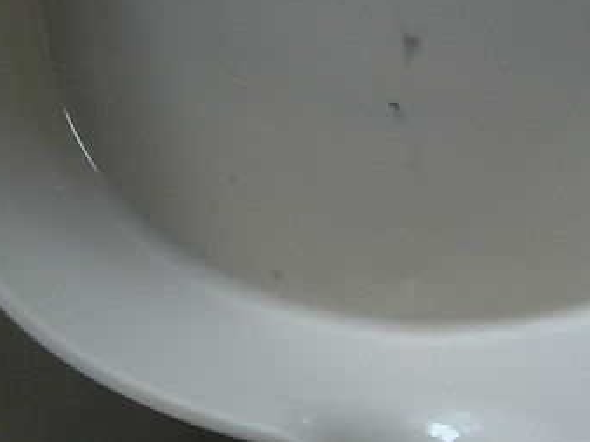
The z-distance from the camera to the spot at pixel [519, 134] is 201mm.
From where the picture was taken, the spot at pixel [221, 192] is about 207mm away.
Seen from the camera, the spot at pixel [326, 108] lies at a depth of 205mm.
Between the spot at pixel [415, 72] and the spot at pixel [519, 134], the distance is 31mm.
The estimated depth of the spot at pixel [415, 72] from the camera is 203mm.
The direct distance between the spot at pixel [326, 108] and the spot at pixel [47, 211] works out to 71mm.
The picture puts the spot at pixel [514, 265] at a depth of 201mm.
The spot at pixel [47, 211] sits 197mm from the camera.
